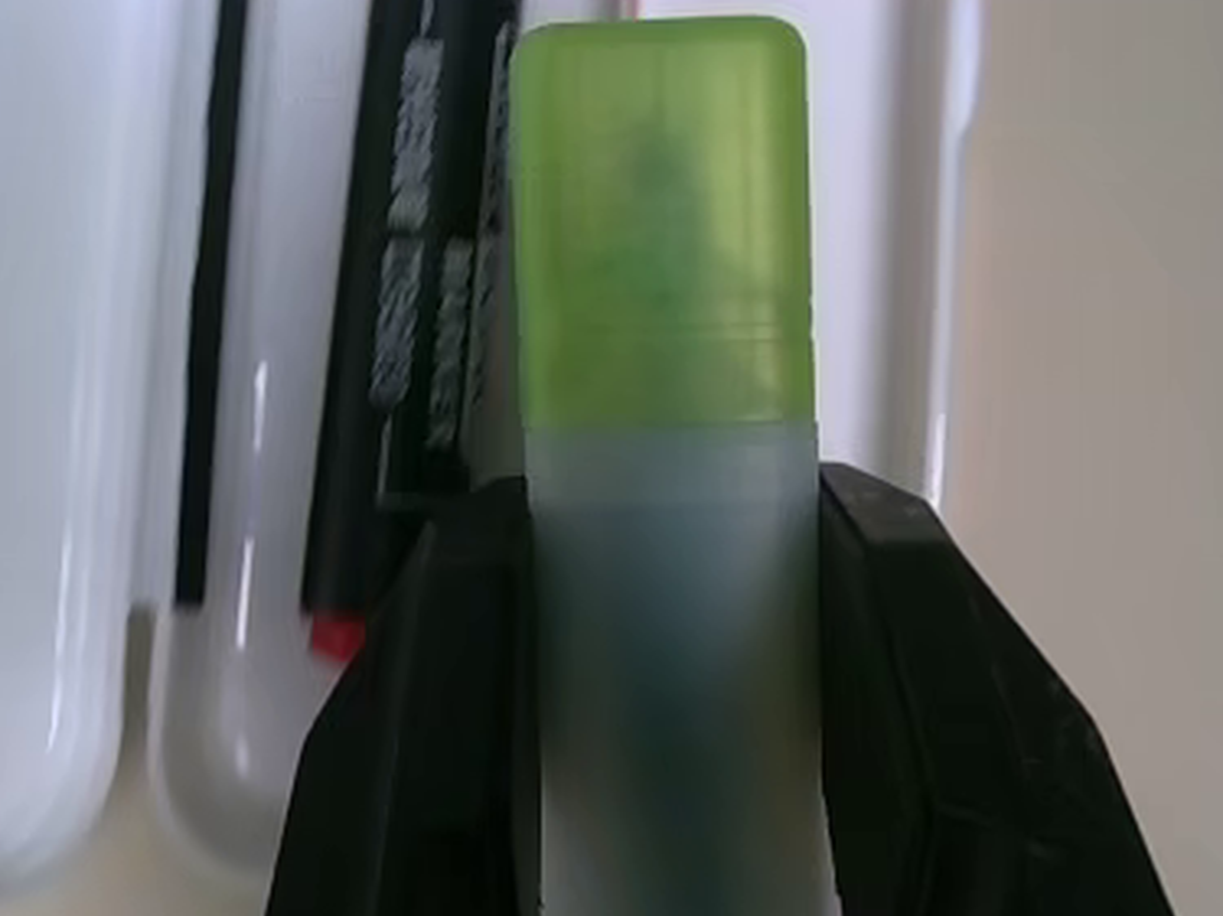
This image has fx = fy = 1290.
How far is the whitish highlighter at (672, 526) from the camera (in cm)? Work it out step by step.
True size ~ 2.3 cm
Edge pixels: (538, 531), (815, 522)
Size in the image = sqrt((815 - 538)**2 + (531 - 522)**2) = 277 px
Distance from the camera = focal length * true size / size in the image = 1290 * 2.3 / 277 = 10.7 cm
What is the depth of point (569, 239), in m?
0.10
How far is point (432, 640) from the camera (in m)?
0.09
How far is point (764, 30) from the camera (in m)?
0.10
